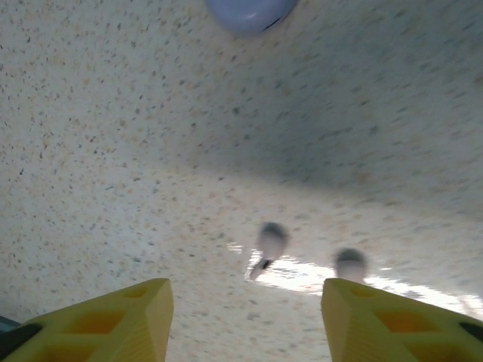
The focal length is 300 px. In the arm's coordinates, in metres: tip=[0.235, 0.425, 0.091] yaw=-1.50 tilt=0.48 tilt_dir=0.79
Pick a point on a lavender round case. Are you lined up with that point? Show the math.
Lavender round case: pixel (249, 11)
Going straight down, the gripper lands at: (291, 232)
Offset right in the picture ≈ -0.016 m
Offset up in the picture ≈ 0.112 m
Picture right, in the arm's axes = (cos(yaw), sin(yaw)) = (cos(-1.50), sin(-1.50)) = (0.071, -0.997)
Picture up, in the arm's axes = (-sin(yaw), cos(yaw)) = (0.997, 0.071)
Move = offset right × picture right + offset up × picture up = -0.016 × (0.071, -0.997) + 0.112 × (0.997, 0.071) = (0.111, 0.024) m
Target = tip + move = (0.235, 0.425) + (0.111, 0.024) = (0.346, 0.449) m
Length of the move = √(0.111² + 0.024²) = 0.114 m
Lined up (within 0.02 m)? 0.114 ≥ 0.02, so no
